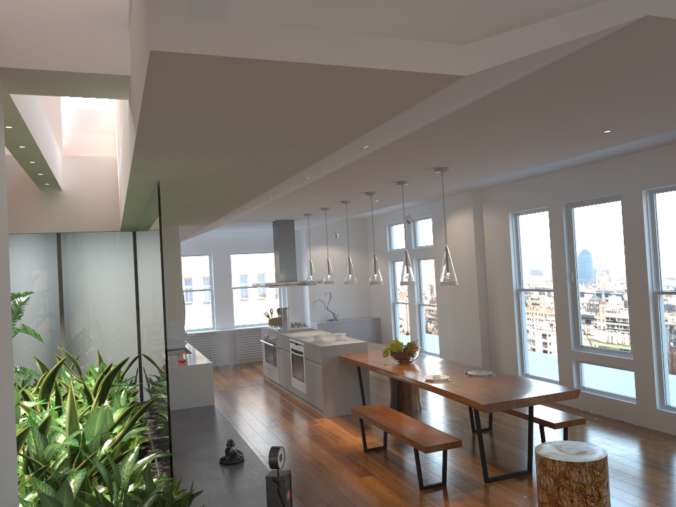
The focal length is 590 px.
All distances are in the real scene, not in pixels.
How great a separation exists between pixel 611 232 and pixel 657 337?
1.17 meters

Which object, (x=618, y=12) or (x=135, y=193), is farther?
(x=135, y=193)

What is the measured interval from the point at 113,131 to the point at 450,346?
5.69 metres

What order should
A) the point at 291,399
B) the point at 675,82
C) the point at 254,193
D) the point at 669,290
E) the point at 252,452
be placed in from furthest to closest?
the point at 291,399
the point at 669,290
the point at 252,452
the point at 254,193
the point at 675,82

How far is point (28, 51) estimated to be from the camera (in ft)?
7.55

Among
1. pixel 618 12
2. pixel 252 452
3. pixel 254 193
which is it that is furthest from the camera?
pixel 252 452

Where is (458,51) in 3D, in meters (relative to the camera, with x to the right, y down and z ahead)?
(0.35, -0.59, 1.70)

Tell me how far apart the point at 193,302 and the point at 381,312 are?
11.9 feet

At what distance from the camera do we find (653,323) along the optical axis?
5688mm

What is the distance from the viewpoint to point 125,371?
6.02 m

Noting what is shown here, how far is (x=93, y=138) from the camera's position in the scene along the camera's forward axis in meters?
6.51

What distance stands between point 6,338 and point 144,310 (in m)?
2.75

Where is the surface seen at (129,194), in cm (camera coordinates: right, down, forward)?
(-132, -37, 370)

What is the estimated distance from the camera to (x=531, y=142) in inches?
160

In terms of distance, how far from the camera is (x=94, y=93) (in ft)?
8.66

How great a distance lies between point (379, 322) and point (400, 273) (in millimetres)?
1183

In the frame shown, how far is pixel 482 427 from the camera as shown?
20.0 feet

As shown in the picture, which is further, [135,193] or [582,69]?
[135,193]

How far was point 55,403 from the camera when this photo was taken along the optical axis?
174 inches

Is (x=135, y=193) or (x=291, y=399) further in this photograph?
(x=291, y=399)

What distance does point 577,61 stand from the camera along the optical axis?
2.40 metres

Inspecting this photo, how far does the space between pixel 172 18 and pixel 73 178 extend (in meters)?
5.46

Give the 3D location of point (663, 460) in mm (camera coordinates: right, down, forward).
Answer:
(2693, 1711, 4840)
